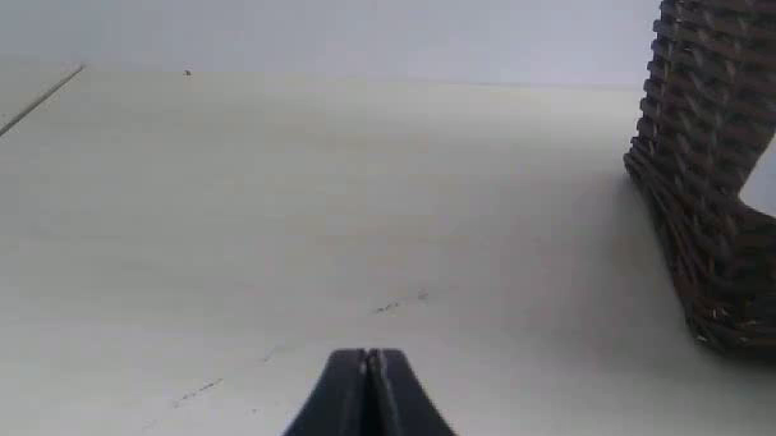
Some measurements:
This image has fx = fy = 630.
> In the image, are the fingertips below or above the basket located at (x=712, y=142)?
below
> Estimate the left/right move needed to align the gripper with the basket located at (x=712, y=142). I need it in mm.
right: 227
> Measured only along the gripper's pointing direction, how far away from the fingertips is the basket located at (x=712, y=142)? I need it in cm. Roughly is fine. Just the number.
31
